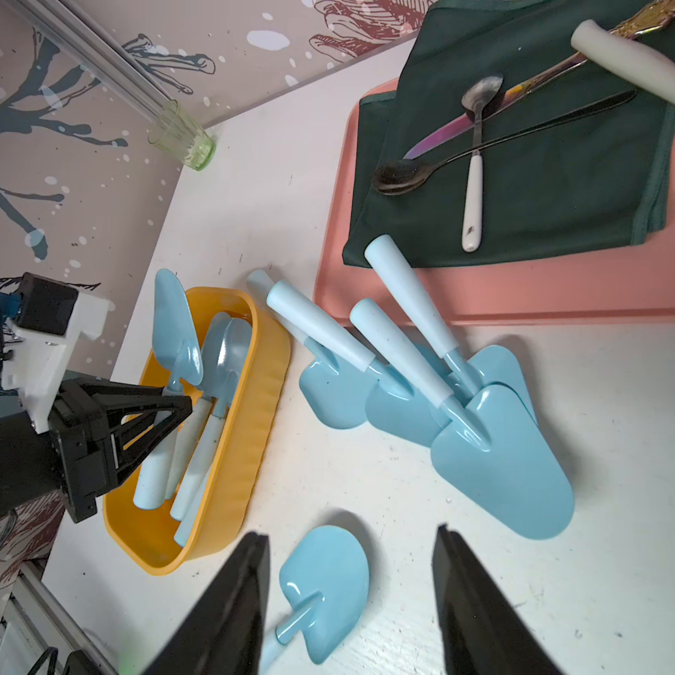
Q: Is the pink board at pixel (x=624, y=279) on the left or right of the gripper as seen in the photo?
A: right
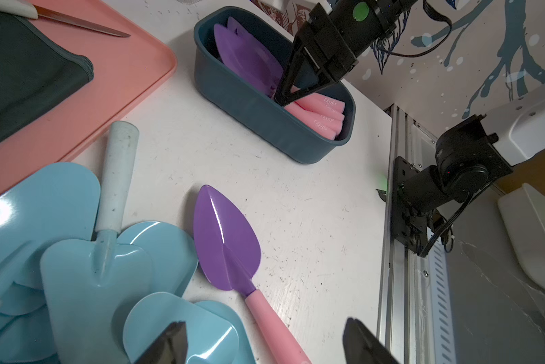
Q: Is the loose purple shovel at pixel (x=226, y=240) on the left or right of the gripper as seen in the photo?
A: left
